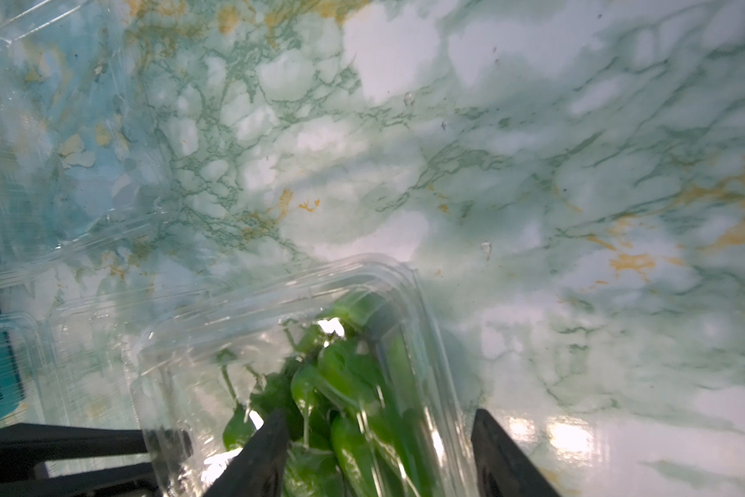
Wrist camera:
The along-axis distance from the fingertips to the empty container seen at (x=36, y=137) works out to 7.6 in.
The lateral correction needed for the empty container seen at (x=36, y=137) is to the left.
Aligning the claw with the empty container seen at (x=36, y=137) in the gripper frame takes 10.9 in to the left and 2.5 in up.
